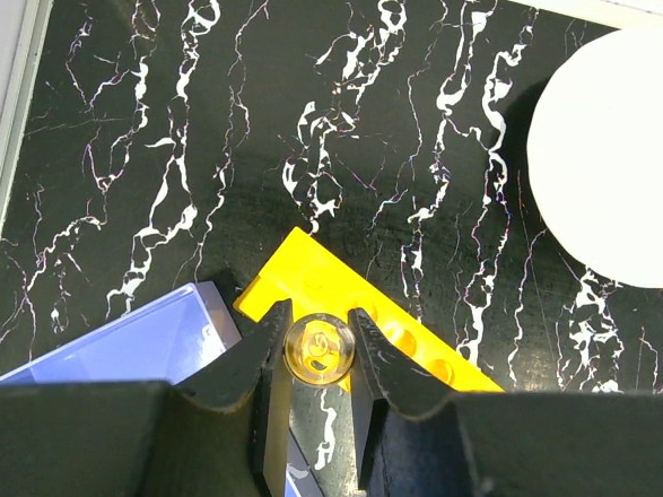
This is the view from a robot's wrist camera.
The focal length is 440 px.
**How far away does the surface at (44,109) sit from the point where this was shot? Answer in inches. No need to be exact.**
~14 in

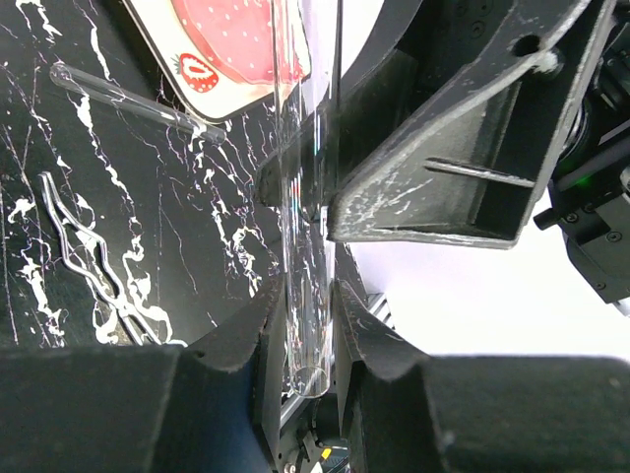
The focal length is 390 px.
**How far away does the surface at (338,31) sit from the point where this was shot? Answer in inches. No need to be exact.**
~4 in

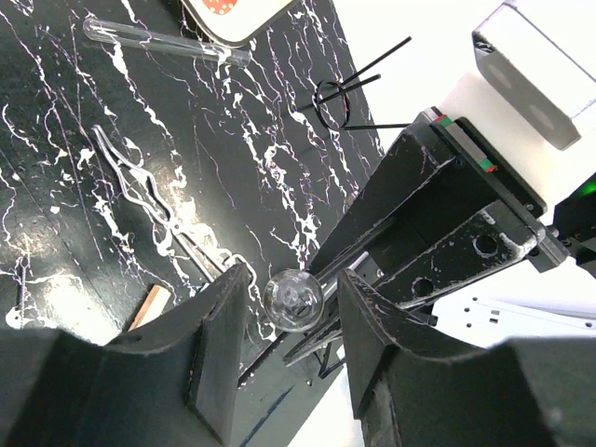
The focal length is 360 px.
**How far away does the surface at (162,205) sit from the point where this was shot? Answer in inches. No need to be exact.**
~14 in

